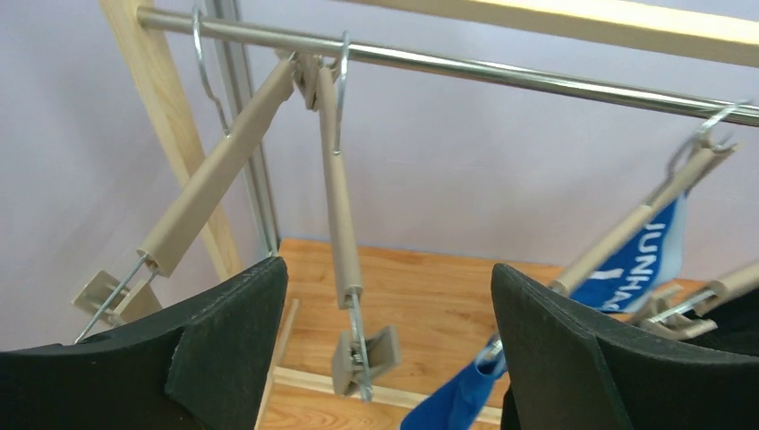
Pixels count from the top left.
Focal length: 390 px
(1) In this image, is the bar located at 665,102 less than 7 centimeters from the tips of the fingers?
Solution: No.
